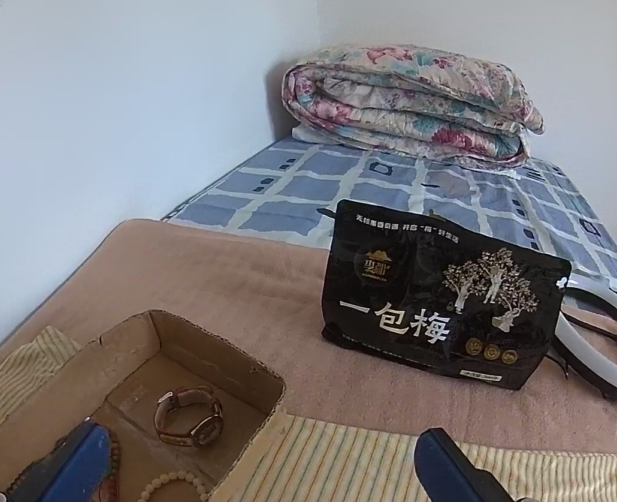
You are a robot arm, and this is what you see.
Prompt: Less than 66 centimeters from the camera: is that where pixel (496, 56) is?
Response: No.

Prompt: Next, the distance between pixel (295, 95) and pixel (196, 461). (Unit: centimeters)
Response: 97 centimeters.

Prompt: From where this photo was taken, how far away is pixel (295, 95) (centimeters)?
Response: 100 centimeters.

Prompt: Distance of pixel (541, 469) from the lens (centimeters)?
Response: 25 centimeters.

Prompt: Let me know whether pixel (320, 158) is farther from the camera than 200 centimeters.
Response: No.

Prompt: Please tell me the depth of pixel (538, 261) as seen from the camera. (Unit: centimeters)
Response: 29 centimeters.

